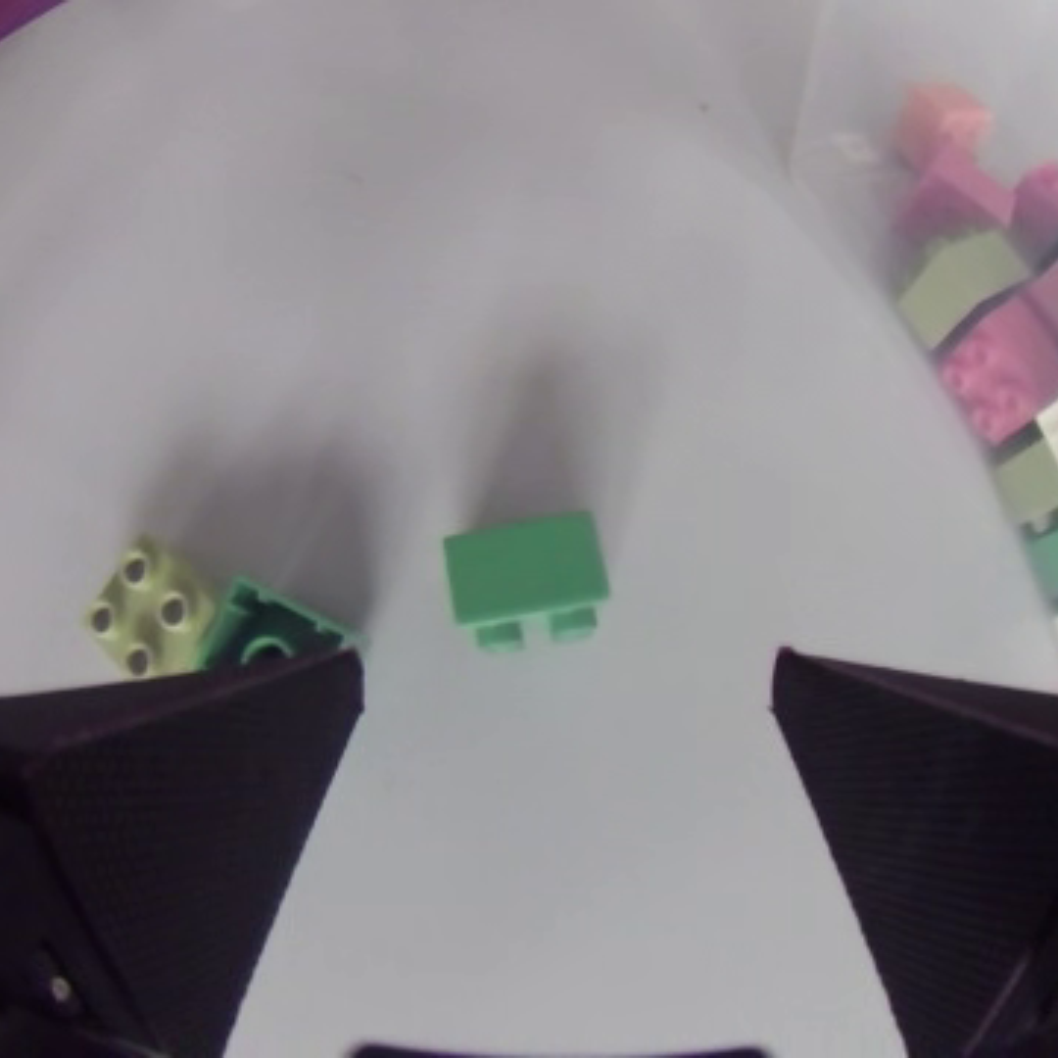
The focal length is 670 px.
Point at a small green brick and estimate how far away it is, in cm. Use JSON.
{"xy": [530, 574], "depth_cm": 13.3}
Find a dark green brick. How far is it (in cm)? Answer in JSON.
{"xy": [271, 624], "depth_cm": 13.9}
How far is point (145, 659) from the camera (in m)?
0.132
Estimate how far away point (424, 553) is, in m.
0.164
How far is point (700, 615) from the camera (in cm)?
16.3
